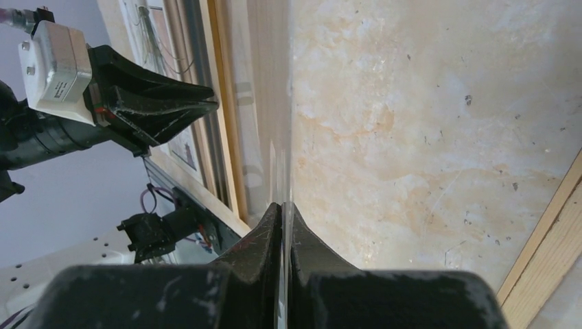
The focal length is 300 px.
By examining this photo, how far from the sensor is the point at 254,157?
37.8 cm

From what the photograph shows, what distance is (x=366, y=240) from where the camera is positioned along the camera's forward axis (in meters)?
0.280

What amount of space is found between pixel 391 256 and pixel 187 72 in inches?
14.03

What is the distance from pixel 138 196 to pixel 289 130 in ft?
2.402

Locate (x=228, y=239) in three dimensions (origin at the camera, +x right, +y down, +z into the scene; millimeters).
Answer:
(-118, 137, 558)

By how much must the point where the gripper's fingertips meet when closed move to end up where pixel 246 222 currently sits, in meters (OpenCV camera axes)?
(-0.068, 0.068, 0.323)

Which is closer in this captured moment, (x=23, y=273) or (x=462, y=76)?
(x=462, y=76)

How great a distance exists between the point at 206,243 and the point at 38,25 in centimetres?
53.2

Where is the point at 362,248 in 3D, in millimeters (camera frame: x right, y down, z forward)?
(70, 80, 289)

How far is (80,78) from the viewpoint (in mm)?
213

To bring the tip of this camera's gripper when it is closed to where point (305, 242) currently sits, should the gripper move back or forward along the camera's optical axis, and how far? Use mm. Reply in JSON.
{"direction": "back", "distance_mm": 57}

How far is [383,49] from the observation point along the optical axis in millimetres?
196

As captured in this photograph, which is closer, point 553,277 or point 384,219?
point 553,277

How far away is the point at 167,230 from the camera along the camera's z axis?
59.2 centimetres

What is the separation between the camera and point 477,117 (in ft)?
0.558

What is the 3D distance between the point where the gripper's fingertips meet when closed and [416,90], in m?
0.117

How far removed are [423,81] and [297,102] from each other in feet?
0.396

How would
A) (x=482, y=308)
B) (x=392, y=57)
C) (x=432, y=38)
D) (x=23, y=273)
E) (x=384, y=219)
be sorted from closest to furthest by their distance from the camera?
1. (x=482, y=308)
2. (x=432, y=38)
3. (x=392, y=57)
4. (x=384, y=219)
5. (x=23, y=273)

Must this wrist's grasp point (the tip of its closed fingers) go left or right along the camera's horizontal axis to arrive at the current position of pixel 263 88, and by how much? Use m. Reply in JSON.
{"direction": "left", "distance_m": 0.025}

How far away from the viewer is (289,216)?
0.393 feet

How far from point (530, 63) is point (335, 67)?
122 mm

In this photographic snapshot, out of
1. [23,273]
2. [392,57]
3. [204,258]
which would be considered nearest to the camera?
[392,57]

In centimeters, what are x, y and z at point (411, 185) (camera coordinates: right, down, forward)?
(9.0, 1.4, 22.1)

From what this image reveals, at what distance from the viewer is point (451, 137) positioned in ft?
0.608

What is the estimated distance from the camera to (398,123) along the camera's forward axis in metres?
0.209

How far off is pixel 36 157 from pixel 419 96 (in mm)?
341

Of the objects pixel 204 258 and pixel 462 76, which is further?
pixel 204 258
